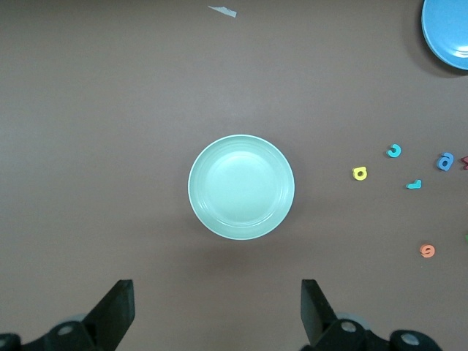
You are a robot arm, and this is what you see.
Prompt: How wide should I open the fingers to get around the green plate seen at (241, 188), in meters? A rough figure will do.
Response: 0.20 meters.

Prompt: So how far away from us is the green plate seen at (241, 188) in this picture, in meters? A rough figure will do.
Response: 0.55 meters.

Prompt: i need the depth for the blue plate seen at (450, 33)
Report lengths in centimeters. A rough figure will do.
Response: 52 centimeters.

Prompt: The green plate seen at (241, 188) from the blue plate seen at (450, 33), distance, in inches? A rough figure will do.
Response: 19 inches.

